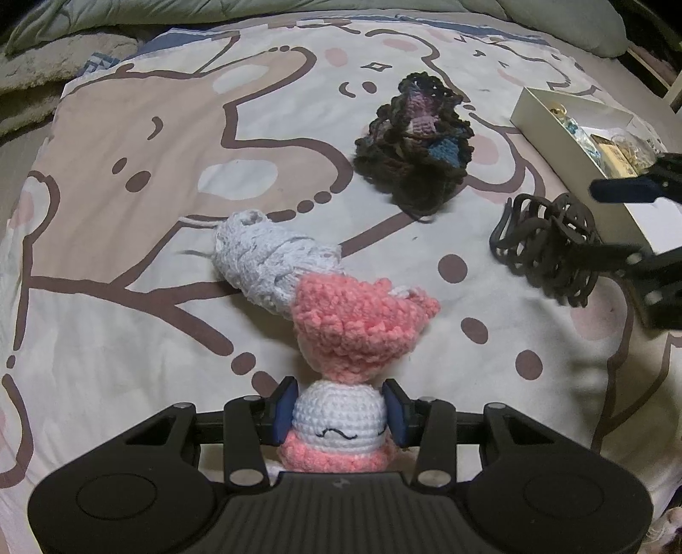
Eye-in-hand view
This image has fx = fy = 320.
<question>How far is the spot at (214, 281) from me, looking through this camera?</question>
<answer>18.7 centimeters</answer>
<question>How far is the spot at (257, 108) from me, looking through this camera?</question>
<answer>25.3 centimeters</answer>
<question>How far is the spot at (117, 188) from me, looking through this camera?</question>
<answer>21.4 centimeters</answer>
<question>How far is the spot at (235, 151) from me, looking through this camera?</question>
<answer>23.2 centimeters</answer>
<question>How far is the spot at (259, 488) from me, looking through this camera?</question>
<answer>5.9 centimeters</answer>
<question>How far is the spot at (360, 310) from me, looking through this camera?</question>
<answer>11.8 centimeters</answer>
